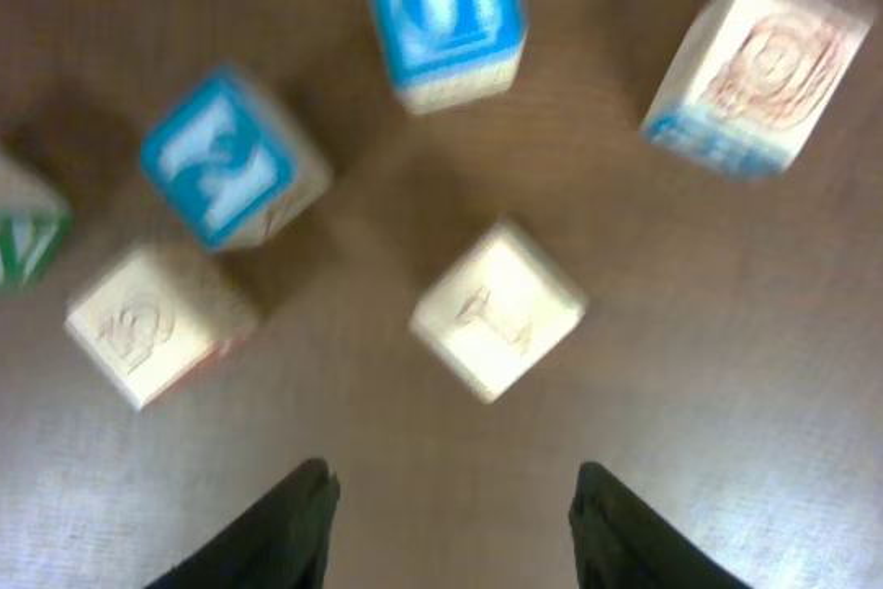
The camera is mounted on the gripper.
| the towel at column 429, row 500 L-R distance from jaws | Not in view |
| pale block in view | 1 |
